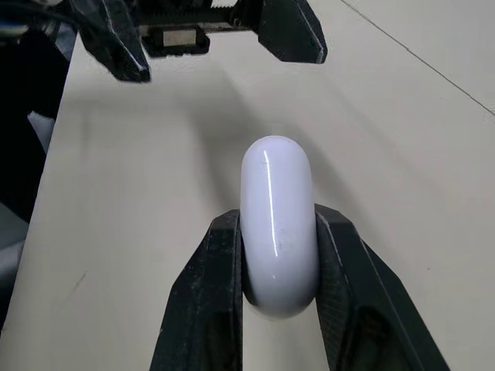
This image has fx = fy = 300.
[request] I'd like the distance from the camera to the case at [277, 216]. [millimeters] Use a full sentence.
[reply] Along the camera's viewing axis, the case at [277, 216] is 76 mm out.
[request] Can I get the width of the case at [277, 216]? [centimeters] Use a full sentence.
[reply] The span of the case at [277, 216] from edge to edge is 1.9 cm.
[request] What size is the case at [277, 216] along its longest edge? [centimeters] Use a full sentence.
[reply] At its longest, the case at [277, 216] measures roughly 5.1 cm.
